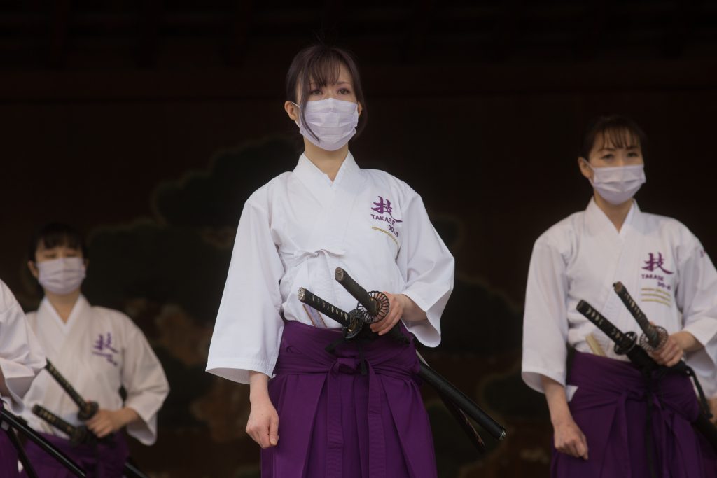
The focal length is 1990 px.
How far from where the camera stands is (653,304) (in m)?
7.21

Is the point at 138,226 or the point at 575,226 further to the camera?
the point at 138,226

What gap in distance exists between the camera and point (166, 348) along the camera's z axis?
11.9 metres

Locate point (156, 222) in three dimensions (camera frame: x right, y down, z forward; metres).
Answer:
(-1.22, -0.10, 12.02)

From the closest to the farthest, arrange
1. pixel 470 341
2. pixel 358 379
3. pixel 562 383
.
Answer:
pixel 358 379
pixel 562 383
pixel 470 341

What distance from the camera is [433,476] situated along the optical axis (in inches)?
211

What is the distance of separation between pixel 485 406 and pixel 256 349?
20.6ft

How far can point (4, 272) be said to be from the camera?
39.0ft

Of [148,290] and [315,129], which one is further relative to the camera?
[148,290]

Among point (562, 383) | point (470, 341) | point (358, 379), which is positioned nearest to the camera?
point (358, 379)

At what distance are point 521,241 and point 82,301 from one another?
307cm

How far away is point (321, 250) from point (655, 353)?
1.65m

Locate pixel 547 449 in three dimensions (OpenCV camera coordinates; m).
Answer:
(1.09, 1.22, 11.49)

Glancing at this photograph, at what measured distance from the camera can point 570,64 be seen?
11727 mm

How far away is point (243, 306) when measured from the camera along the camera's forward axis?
5.54 meters

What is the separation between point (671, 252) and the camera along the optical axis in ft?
24.4

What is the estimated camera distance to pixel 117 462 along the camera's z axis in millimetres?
9000

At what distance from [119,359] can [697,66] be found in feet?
12.9

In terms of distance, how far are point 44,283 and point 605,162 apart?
320 cm

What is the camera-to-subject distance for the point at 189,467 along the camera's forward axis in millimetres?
11719

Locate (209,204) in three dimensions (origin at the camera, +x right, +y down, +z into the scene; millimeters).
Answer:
(-903, -213, 12070)

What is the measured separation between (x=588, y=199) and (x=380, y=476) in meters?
6.69

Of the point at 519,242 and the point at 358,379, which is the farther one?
the point at 519,242
